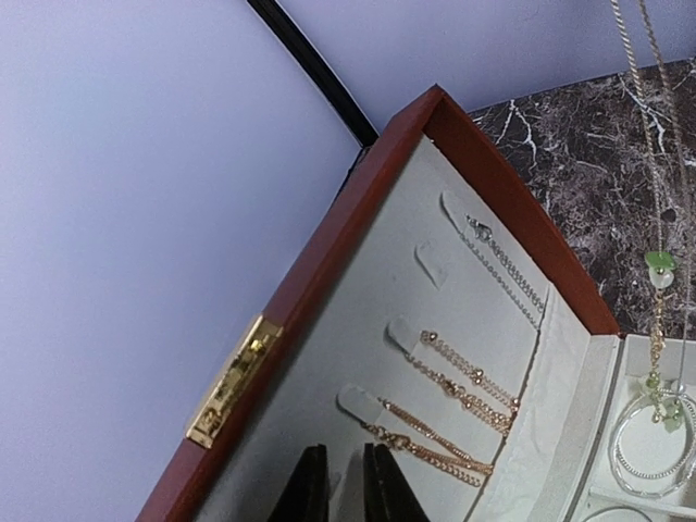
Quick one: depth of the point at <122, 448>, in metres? 0.344
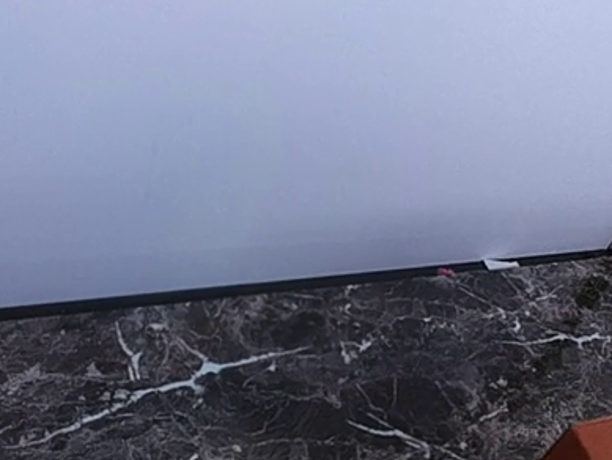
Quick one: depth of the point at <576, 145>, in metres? 0.676
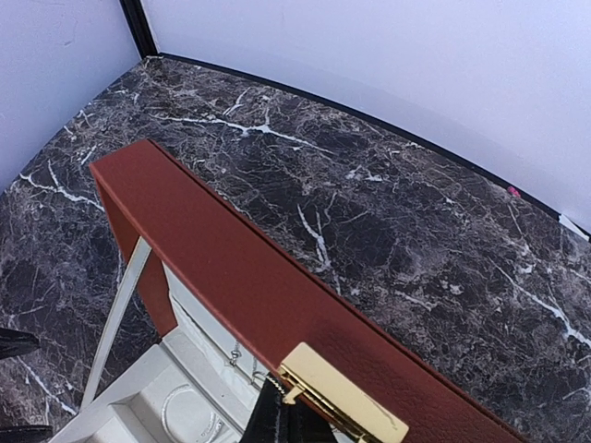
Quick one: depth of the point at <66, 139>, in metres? 0.439
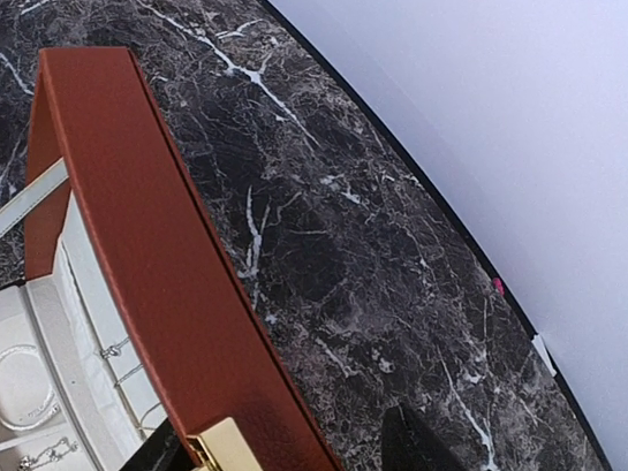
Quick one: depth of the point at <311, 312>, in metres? 0.318
